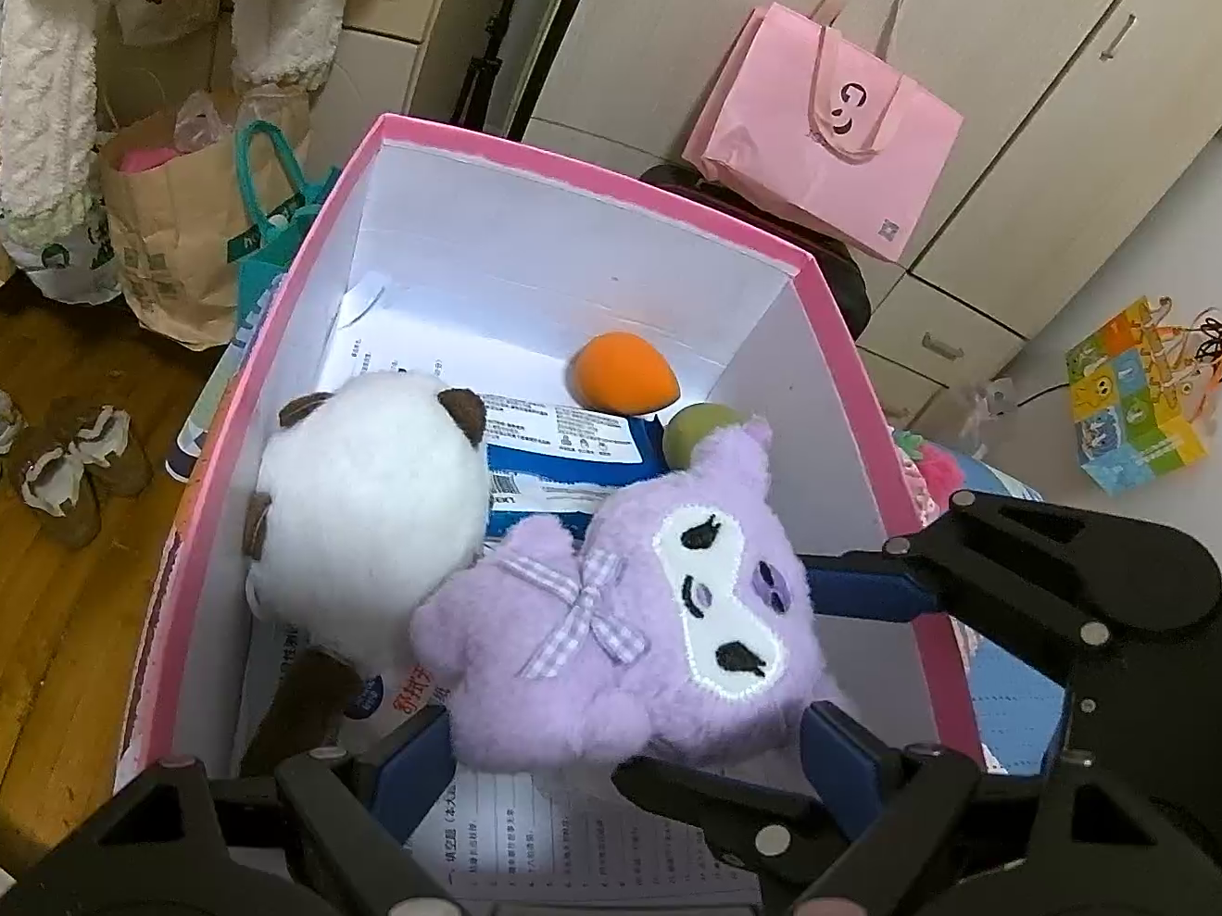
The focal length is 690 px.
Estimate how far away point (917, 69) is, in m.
0.74
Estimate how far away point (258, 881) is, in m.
0.06
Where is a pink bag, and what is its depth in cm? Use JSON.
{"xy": [829, 142], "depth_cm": 75.4}
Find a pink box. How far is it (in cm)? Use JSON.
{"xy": [579, 183], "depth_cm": 26.1}
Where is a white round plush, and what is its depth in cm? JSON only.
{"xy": [375, 512], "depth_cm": 17.2}
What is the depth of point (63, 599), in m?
0.74
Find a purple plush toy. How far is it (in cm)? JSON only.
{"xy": [635, 623], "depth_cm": 15.4}
